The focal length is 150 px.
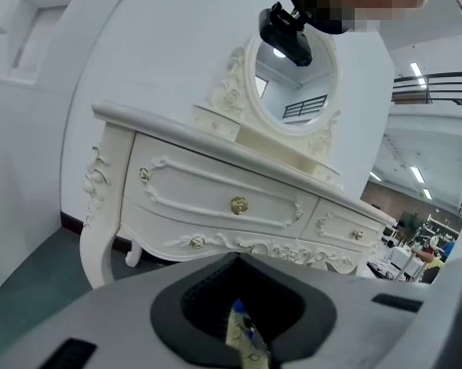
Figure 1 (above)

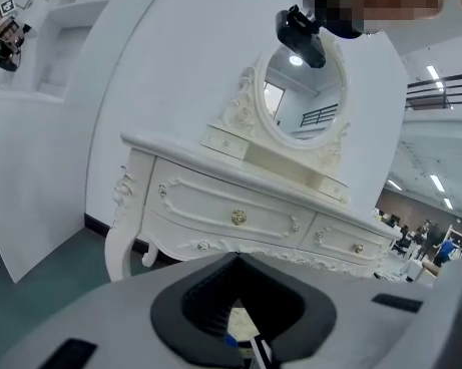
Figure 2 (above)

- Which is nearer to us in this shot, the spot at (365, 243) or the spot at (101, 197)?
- the spot at (365, 243)
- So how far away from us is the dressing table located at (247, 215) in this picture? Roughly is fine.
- 0.32 metres
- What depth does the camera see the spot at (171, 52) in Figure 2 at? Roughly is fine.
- 0.58 metres
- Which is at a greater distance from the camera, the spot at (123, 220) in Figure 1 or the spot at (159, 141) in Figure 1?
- the spot at (123, 220) in Figure 1
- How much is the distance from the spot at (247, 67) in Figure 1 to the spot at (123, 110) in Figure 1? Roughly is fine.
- 0.56 metres
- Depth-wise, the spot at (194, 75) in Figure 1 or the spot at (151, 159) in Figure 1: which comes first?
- the spot at (151, 159) in Figure 1
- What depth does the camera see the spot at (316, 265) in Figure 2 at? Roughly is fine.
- 0.39 metres
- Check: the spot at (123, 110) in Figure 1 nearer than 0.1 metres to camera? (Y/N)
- N
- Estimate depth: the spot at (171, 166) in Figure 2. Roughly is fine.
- 0.28 metres
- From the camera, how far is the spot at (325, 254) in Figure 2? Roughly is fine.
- 0.39 metres
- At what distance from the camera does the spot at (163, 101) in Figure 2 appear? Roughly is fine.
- 0.64 metres
